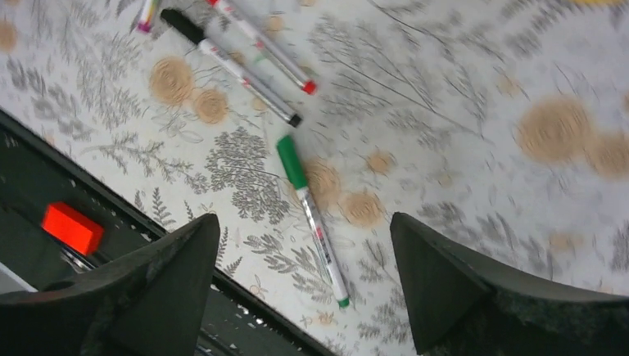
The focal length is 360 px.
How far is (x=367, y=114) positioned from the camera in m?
0.265

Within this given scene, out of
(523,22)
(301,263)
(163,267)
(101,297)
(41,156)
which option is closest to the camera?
(101,297)

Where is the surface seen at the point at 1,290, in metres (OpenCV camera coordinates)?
(-0.323, 0.117, 0.354)

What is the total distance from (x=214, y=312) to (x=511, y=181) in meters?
0.263

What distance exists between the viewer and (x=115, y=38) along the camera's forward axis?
0.295 metres

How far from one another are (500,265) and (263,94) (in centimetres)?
21.6

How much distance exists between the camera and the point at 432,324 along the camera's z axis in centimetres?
10.3

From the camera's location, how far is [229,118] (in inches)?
11.25

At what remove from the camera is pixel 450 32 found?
248 millimetres

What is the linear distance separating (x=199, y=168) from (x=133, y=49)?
11.5 centimetres

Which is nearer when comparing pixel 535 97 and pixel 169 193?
pixel 535 97

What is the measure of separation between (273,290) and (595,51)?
0.289 meters

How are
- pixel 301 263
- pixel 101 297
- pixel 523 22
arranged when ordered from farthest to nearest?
pixel 301 263 > pixel 523 22 > pixel 101 297

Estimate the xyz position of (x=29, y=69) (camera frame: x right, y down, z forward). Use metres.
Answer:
(-0.263, -0.100, 0.315)

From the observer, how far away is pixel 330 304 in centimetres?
29.1

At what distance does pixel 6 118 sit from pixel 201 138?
0.205 metres

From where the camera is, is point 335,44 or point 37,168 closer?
point 335,44

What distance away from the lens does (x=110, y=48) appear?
297mm

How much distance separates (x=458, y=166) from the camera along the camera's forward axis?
258mm

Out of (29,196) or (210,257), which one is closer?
(210,257)

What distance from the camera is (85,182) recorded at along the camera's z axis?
32.0 centimetres

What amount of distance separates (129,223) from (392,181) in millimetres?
235

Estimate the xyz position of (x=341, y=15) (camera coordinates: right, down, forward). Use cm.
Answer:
(2.0, -12.0, 25.9)
